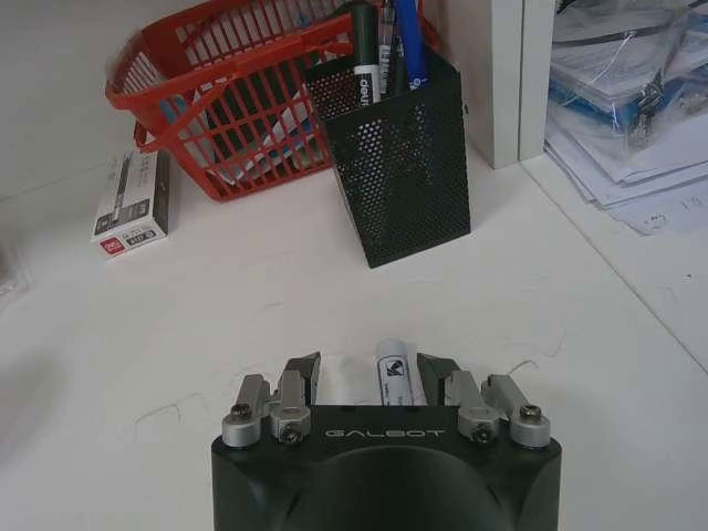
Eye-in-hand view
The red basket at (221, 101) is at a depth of 30.6 centimeters.
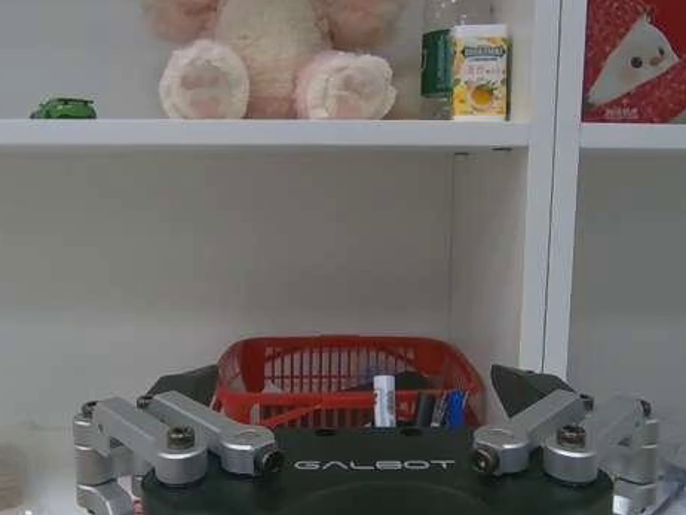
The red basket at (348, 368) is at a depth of 68.8 centimeters.
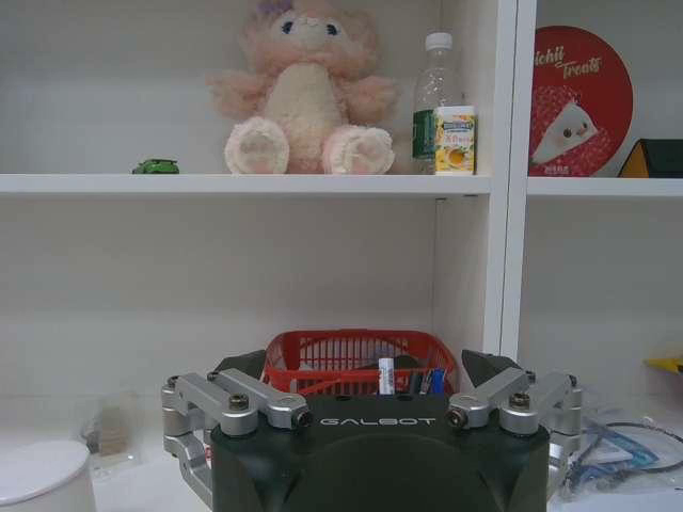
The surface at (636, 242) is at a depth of 68.8 centimeters.
